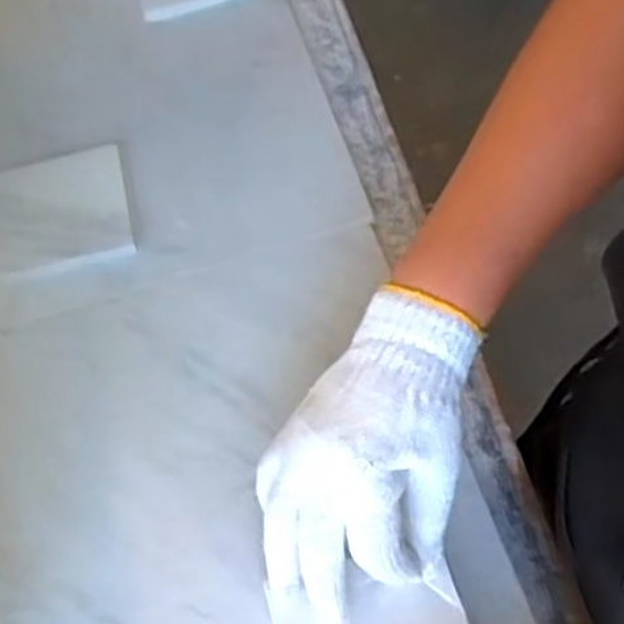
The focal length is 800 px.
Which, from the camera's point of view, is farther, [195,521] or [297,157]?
[297,157]

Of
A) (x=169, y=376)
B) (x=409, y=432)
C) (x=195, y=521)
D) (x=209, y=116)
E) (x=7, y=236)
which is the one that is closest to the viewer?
(x=409, y=432)

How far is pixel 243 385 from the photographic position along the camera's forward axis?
520 millimetres

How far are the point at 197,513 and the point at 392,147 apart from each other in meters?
0.324

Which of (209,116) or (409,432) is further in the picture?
(209,116)

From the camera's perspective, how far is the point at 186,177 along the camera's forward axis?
0.619 meters

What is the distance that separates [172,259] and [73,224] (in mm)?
75

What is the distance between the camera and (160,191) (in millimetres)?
612

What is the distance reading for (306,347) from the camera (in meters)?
0.531

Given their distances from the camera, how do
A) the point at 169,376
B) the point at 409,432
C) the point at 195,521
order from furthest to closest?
the point at 169,376, the point at 195,521, the point at 409,432

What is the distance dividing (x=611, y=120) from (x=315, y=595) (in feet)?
0.861

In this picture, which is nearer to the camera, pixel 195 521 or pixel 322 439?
pixel 322 439

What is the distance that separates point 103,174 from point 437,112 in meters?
1.344

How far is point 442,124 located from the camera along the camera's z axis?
1834 mm

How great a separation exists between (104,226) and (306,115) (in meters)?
0.182

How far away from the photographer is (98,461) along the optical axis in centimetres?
49.7

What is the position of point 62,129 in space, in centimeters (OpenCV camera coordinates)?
(-19.6, -13.8, 64.6)

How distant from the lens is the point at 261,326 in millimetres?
545

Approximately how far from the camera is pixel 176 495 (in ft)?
1.571

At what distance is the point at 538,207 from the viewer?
15.63 inches

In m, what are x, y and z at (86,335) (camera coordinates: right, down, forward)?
(-0.156, 0.017, 0.549)

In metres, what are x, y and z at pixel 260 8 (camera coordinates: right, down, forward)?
(-0.046, -0.245, 0.717)

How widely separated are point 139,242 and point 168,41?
0.208m
